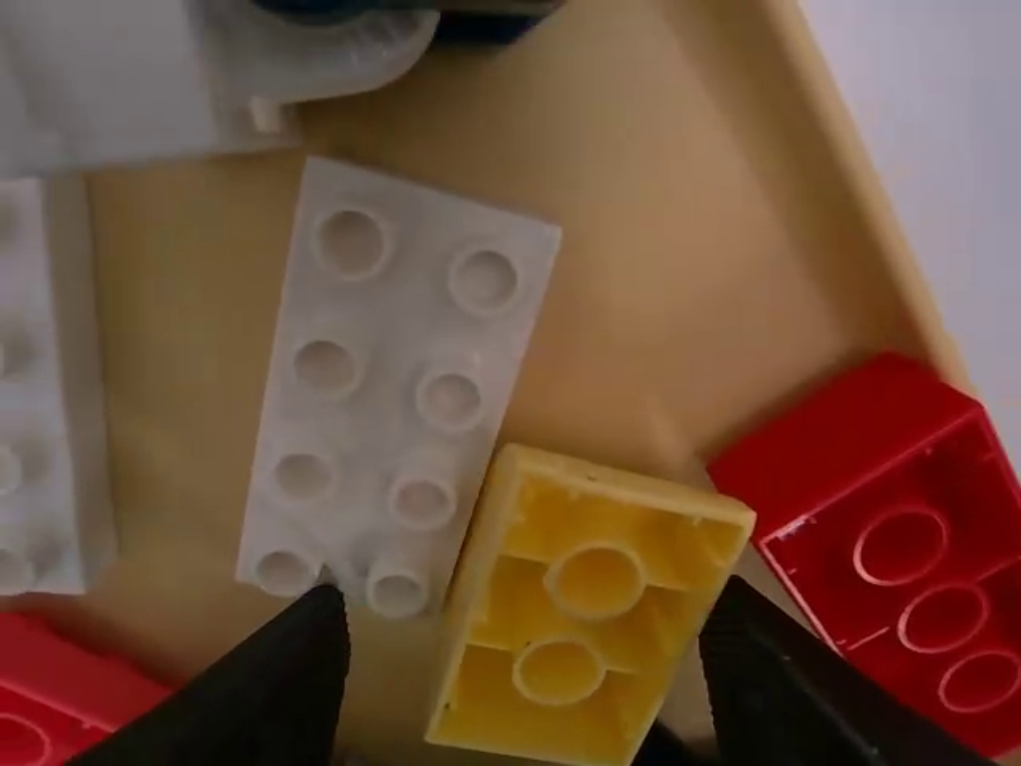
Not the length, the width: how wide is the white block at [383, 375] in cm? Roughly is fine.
3 cm.
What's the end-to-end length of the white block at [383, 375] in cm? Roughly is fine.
6 cm.
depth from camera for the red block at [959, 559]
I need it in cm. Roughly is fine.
9 cm.
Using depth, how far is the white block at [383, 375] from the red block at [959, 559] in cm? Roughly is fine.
8 cm.
